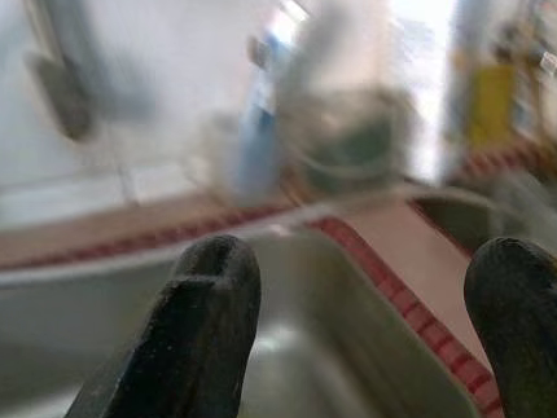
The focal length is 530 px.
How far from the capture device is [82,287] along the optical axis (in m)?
0.450

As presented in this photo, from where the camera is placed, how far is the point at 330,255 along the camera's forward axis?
46.3 centimetres

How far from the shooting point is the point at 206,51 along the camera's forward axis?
0.487 metres

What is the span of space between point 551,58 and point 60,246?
1.708 feet

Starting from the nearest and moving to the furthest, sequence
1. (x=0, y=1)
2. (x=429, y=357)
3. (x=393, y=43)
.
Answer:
(x=429, y=357) < (x=0, y=1) < (x=393, y=43)

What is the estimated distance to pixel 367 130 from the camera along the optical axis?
0.461 meters

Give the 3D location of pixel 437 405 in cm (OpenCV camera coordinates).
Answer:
(10.8, 13.5, 34.1)

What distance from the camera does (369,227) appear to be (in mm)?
463

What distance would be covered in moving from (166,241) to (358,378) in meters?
0.211

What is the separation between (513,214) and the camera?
53.0 centimetres

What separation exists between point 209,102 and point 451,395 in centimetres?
34.1

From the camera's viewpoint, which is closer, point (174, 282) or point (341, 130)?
point (174, 282)

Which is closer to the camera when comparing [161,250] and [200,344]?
[200,344]

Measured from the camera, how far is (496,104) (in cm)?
59.2

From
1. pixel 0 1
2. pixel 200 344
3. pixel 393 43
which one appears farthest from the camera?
pixel 393 43

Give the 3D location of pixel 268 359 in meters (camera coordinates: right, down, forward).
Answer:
(-0.010, 0.151, 0.519)

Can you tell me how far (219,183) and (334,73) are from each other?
6.63 inches

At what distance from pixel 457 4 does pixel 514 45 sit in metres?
0.169

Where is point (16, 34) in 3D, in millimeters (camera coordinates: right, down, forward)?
(-205, -137, 430)

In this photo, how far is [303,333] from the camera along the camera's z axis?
515 millimetres

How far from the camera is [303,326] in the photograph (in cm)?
51.4

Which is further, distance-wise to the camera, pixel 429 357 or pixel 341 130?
pixel 341 130

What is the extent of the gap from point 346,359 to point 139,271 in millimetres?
203
